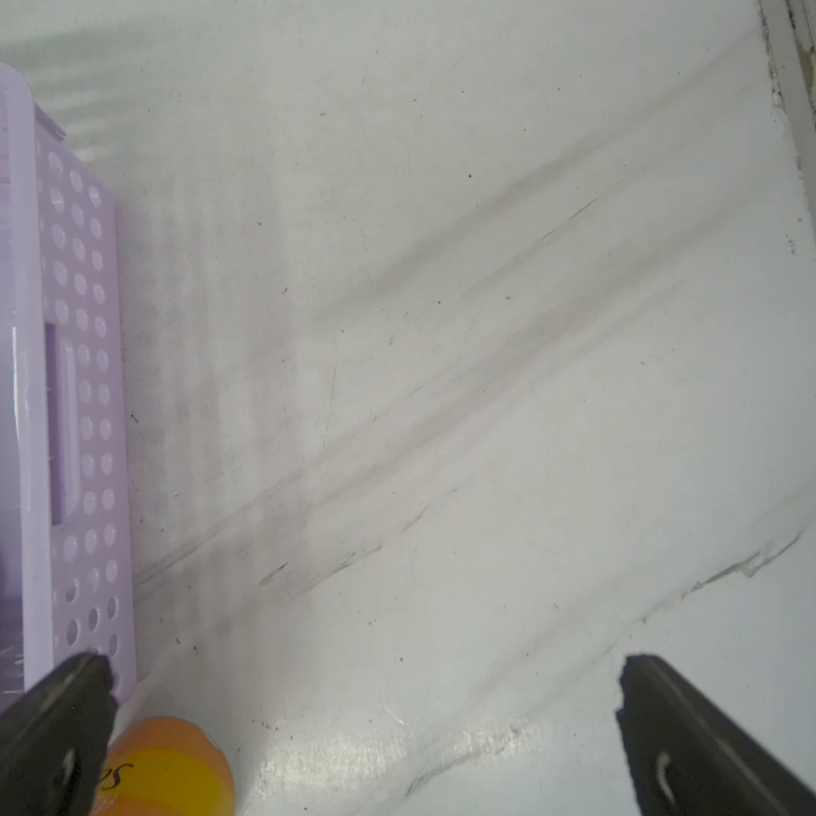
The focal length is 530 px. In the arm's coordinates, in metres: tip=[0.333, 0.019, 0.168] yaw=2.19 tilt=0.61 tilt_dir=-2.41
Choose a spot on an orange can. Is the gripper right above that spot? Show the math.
Orange can: pixel (162, 806)
Where the gripper would land: (395, 549)
Offset right in the picture ≈ -0.085 m
Offset up in the picture ≈ -0.082 m
Picture right, in the arm's axes = (cos(yaw), sin(yaw)) = (cos(2.19), sin(2.19)) = (-0.580, 0.814)
Picture up, in the arm's axes = (-sin(yaw), cos(yaw)) = (-0.814, -0.580)
Move = offset right * picture right + offset up * picture up = -0.085 * (-0.580, 0.814) + (-0.082) * (-0.814, -0.580) = (0.116, -0.022) m
New position = tip + move = (0.333, 0.019) + (0.116, -0.022) = (0.449, -0.003) m
Distance to move = sqrt(0.116^2 + (-0.022)^2) = 0.118 m
Lined up (within 0.02 m)? 0.118 >= 0.02, so no
